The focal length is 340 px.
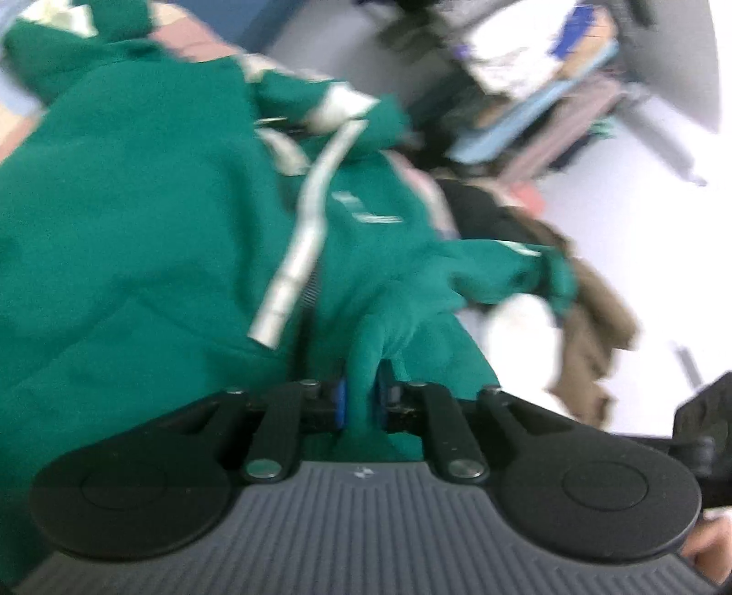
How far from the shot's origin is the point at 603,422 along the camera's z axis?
0.703 metres

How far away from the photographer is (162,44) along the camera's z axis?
0.356 m

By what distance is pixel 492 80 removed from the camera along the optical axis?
1179 millimetres

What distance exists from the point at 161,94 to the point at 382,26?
2.211m

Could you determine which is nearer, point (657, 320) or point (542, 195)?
point (657, 320)

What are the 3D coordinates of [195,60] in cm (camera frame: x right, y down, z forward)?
(-27.1, -36.3, 40.7)

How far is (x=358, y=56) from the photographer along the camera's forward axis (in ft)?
6.390

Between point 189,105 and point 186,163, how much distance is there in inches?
3.14

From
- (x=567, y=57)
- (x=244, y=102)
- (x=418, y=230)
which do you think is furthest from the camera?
(x=567, y=57)

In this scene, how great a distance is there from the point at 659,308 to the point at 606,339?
58.02 inches

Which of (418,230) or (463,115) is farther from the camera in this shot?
(463,115)

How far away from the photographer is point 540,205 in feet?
7.032

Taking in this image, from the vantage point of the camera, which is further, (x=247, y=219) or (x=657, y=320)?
(x=657, y=320)

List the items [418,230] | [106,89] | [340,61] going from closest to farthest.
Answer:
[106,89] → [418,230] → [340,61]

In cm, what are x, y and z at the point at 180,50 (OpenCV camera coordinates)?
(-29.2, -37.5, 38.5)

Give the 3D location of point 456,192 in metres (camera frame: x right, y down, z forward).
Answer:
(0.247, -0.256, 0.878)

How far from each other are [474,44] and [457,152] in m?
0.629

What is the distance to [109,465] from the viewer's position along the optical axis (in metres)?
0.049

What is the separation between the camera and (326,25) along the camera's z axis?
1.731 meters

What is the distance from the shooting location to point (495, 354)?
55.9cm

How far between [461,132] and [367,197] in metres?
1.463

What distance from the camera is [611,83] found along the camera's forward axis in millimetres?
1291

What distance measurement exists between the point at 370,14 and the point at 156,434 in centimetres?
242.8
